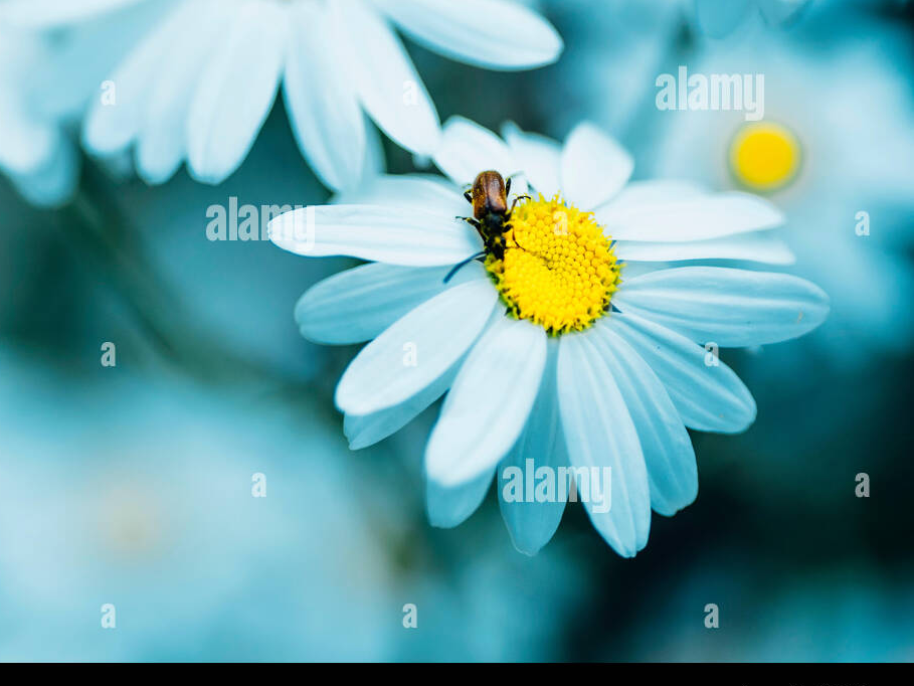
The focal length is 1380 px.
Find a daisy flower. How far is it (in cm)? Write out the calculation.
Pixel: (548, 328)
Opposite edges: (309, 292), (810, 328)
Apparent size = √((810 - 309)² + (328 - 292)²) = 502 px
Physical size ≈ 3.8 cm
Depth = focal length · physical size / apparent size = 1380 · 3.8 / 502 = 10.4 cm
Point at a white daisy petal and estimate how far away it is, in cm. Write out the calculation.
Pixel: (603, 447)
Opposite edges: (572, 334), (631, 556)
Apparent size = √((631 - 572)² + (556 - 334)²) = 230 px
Physical size ≈ 1.7 cm
Depth = focal length · physical size / apparent size = 1380 · 1.7 / 230 = 10.2 cm
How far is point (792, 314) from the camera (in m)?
0.102
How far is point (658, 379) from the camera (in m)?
0.103
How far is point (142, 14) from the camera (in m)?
0.123
